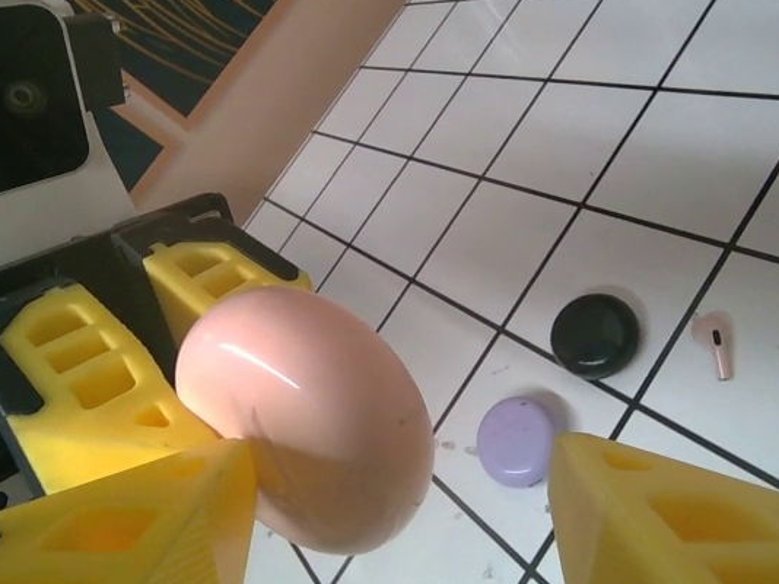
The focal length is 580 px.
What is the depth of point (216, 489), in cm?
7.5
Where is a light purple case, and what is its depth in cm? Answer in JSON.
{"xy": [517, 441], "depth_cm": 31.1}
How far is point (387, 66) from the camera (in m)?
0.668
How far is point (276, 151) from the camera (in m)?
0.752
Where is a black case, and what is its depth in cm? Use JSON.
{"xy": [595, 335], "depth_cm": 31.5}
